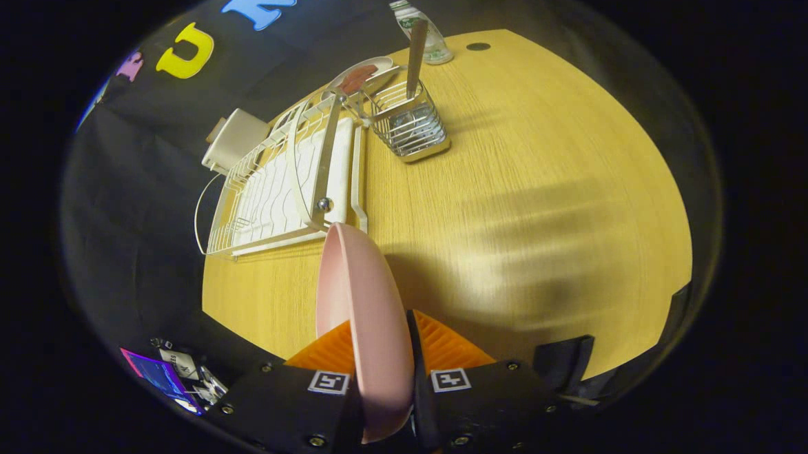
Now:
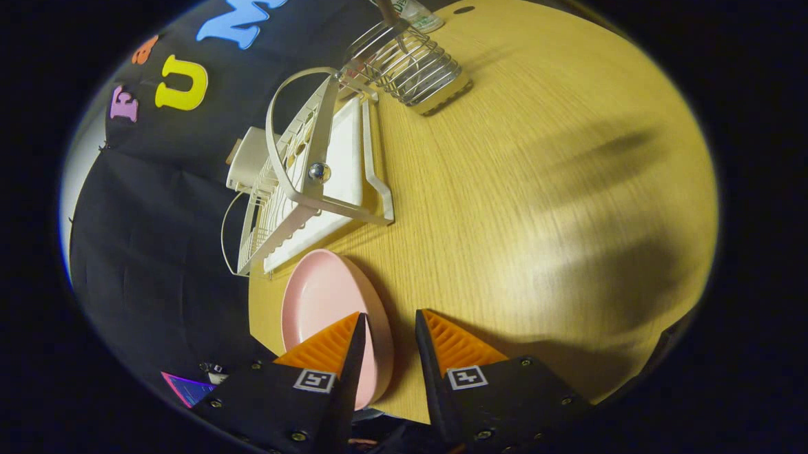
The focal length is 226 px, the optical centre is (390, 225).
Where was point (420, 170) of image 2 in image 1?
[392, 208]
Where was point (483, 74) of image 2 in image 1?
[461, 139]
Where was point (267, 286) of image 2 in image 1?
[230, 268]
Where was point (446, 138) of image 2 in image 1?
[416, 189]
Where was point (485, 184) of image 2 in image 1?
[434, 233]
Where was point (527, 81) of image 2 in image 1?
[492, 160]
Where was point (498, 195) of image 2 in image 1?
[440, 242]
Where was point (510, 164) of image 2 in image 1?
[454, 224]
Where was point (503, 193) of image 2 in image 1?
[444, 242]
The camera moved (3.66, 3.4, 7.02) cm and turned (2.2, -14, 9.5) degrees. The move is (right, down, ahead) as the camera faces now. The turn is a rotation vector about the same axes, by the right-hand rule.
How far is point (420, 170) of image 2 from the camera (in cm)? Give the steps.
In image 1: (392, 208)
Lens distortion: too large to triangulate
Depth ≈ 17.7 cm
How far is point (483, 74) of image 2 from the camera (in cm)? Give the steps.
In image 1: (461, 139)
Lens distortion: too large to triangulate
Depth ≈ 14.6 cm
